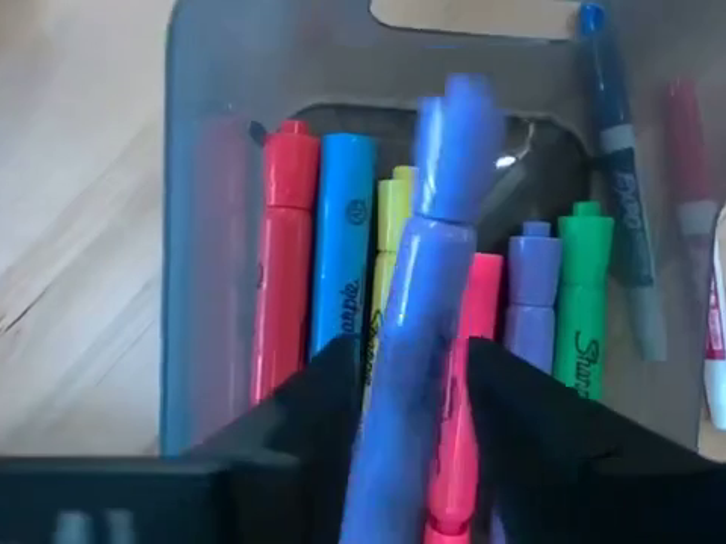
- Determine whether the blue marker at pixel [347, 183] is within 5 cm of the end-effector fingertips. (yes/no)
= no
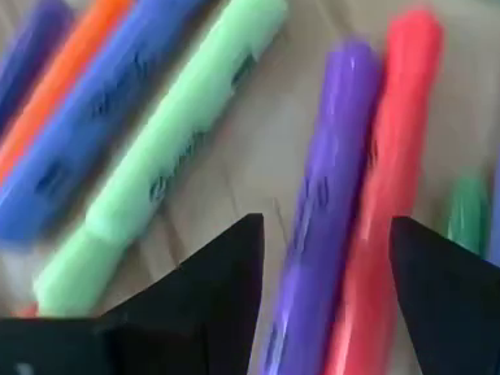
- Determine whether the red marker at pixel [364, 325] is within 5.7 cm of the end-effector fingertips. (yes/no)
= yes
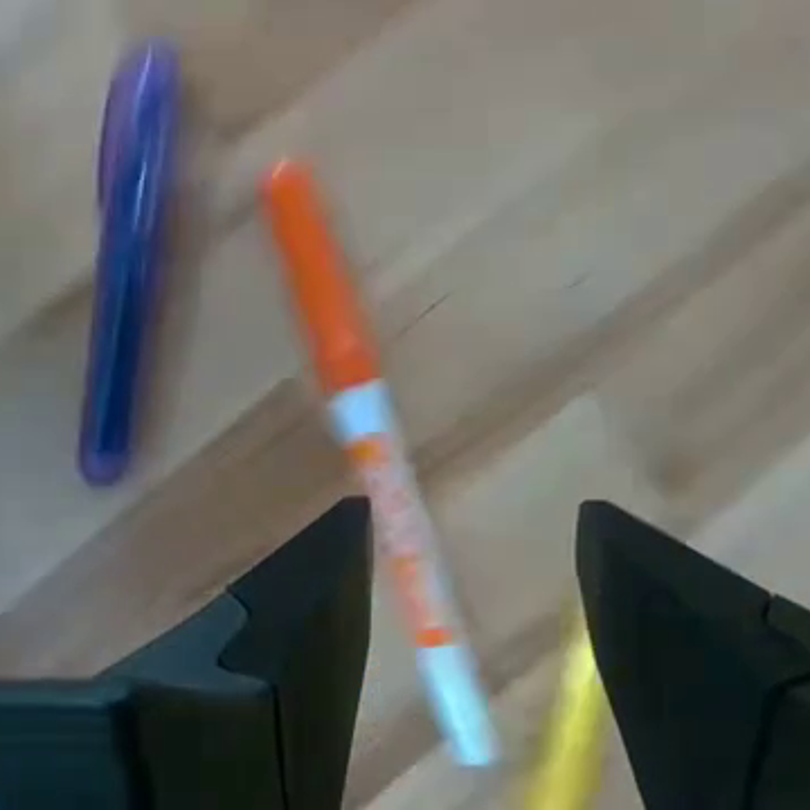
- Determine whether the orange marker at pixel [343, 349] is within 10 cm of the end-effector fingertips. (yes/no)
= yes
